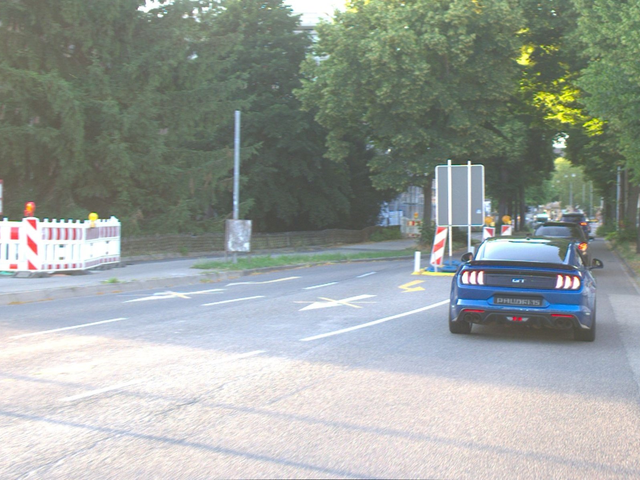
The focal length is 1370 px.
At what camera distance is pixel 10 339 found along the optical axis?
15.8 meters

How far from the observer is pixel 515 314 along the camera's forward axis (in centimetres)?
1689

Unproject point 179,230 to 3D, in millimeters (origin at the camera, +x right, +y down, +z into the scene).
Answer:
(-4345, -294, 42220)

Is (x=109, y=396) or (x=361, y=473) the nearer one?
(x=361, y=473)

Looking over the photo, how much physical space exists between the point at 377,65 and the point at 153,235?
14517 mm

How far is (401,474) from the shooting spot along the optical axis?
27.5 feet

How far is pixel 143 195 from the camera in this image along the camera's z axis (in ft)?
139

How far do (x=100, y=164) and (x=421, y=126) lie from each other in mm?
15879

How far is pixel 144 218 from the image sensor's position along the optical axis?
41.2 meters

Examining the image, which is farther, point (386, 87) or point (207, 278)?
point (386, 87)

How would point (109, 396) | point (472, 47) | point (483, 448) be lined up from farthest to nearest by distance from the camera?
point (472, 47)
point (109, 396)
point (483, 448)

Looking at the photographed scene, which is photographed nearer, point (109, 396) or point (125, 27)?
point (109, 396)

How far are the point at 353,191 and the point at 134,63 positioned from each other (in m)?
23.7

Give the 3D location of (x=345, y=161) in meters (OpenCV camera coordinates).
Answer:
(1.19, -3.68, 64.89)

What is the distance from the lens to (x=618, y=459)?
9.21 metres

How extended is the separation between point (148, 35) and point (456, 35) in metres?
13.1

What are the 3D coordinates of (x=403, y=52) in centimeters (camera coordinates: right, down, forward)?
(310, -692, 5088)

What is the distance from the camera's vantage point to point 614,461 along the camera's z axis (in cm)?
910

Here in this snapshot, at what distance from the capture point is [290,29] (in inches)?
2600

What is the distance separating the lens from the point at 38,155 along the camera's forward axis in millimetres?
41925

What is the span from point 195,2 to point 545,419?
112 feet

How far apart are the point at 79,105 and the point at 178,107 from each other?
513 centimetres

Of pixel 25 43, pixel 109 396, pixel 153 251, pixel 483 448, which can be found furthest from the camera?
pixel 25 43
